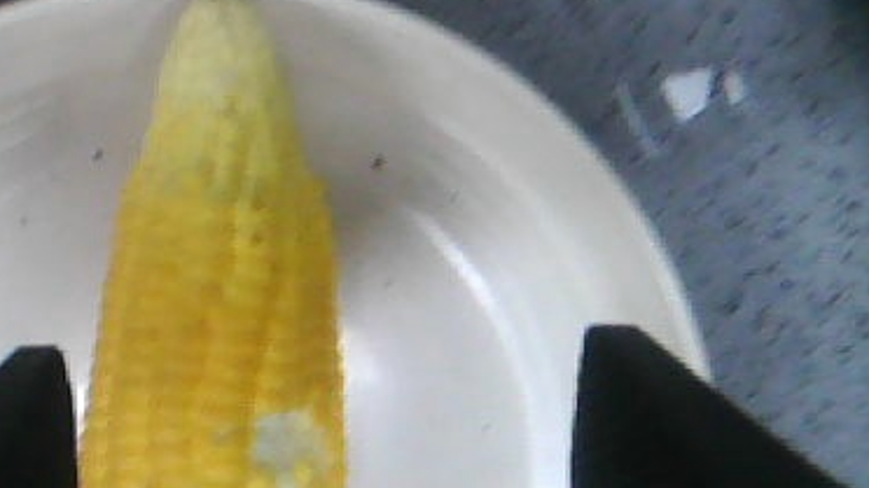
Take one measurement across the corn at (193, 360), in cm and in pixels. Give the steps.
True size ~ 4.0 cm
Edge pixels: (96, 360), (339, 360)
Apparent size = 339 - 96 = 243 px
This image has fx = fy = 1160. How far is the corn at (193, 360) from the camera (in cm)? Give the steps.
Distance from the camera = focal length * true size / apparent size = 1160 * 4.0 / 243 = 19.1 cm
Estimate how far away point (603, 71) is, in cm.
23.9
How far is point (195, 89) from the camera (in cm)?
19.5
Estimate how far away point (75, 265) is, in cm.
22.0
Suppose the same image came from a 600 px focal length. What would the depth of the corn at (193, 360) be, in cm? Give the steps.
Distance from the camera = focal length * true size / apparent size = 600 * 4.0 / 243 = 9.9 cm
